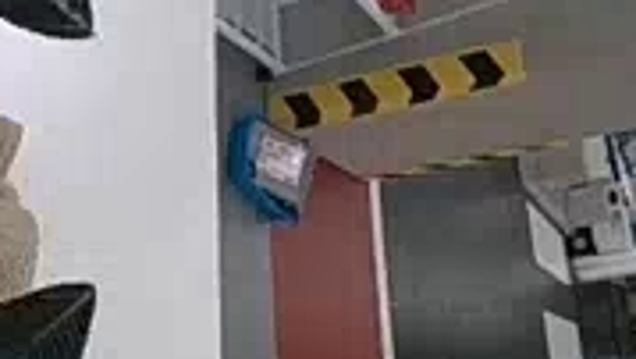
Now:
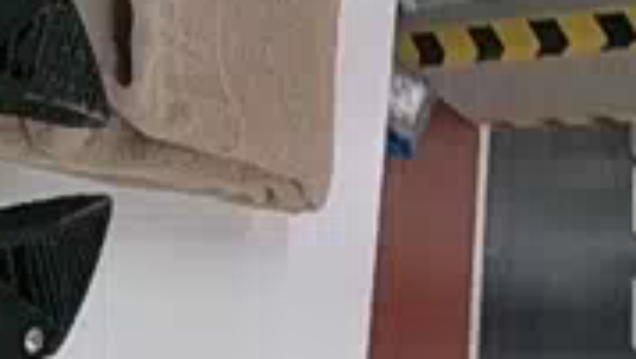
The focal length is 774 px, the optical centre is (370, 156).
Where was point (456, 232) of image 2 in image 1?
[359, 290]
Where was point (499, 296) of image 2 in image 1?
[410, 349]
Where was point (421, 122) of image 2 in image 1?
[305, 184]
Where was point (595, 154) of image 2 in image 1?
[487, 193]
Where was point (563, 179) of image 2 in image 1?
[460, 222]
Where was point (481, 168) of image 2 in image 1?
[376, 222]
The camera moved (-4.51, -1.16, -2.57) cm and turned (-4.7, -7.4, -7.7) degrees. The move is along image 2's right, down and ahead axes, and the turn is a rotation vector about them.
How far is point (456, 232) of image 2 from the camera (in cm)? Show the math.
In image 1: (359, 290)
Lens distortion: small
With the camera's turn undone = (359, 290) rotated by (4.7, 7.4, 7.7) degrees = (445, 230)
Disparity in x = 445 − 456 = -11 px
Pixels from centre = 445 − 370 = 75 px
Depth = (focal length × move right − pixels from centre × move ahead) / disparity = (774 × (-4.51) − 75 × (-2.57)) / (-11) = (-3490.74 − (-192.75)) / (-11) = -3297.99 / (-11) = 299.8 cm
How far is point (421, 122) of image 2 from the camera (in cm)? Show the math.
In image 1: (305, 184)
Lens distortion: small
With the camera's turn undone = (305, 184) rotated by (4.7, 7.4, 7.7) degrees = (406, 118)
Disparity in x = 406 − 421 = -15 px
Pixels from centre = 406 − 370 = 36 px
Depth = (focal length × move right − pixels from centre × move ahead) / disparity = (774 × (-4.51) − 36 × (-2.57)) / (-15) = (-3490.74 − (-92.52)) / (-15) = -3398.22 / (-15) = 226.5 cm
